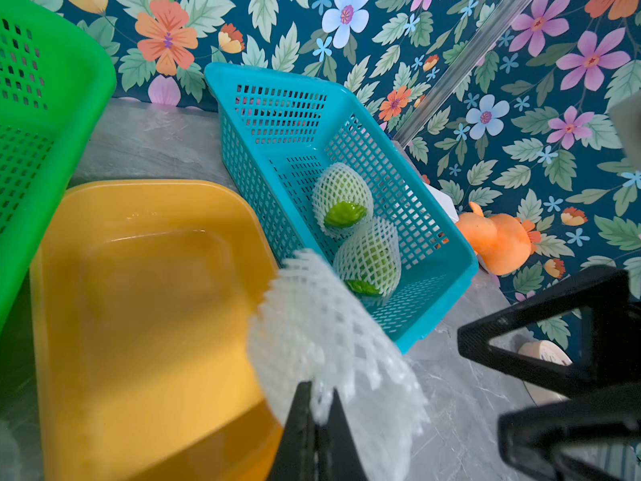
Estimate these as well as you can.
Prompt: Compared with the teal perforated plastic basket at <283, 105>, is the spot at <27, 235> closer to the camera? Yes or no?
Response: Yes.

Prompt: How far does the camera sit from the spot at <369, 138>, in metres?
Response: 0.441 m.

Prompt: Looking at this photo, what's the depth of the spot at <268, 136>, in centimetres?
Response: 41.5 cm.

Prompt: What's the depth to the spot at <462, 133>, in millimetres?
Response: 664 mm.

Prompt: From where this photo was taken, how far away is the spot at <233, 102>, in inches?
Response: 13.4 in.

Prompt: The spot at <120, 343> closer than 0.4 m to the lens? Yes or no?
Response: Yes.

